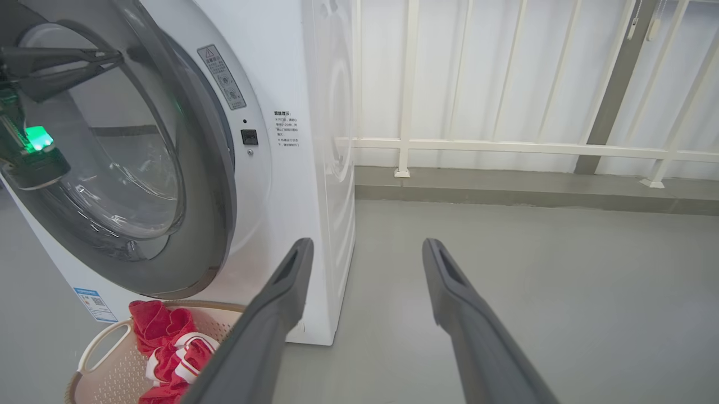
If I'm looking through this camera, how far away is the door at x=216, y=168?
Estimated at 290 mm.

depth of the washing machine at x=292, y=196
Maybe 411 mm.

Which has more distance from the camera: the spot at pixel x=613, y=356 or the white railing at x=505, y=146?
The white railing at x=505, y=146 sits farther back.

Could you check which is nearer to the camera, the spot at pixel x=526, y=214 or the spot at pixel x=137, y=202?
Looks like the spot at pixel x=137, y=202.

what is distance of the spot at pixel x=351, y=177 to the camera
It's 791 mm away.

In this picture, how far from the camera is the spot at pixel x=376, y=118?
Roughly 1248 mm.

Which is further off, the spot at pixel x=212, y=128 or the spot at pixel x=521, y=294?
The spot at pixel x=521, y=294 is farther.

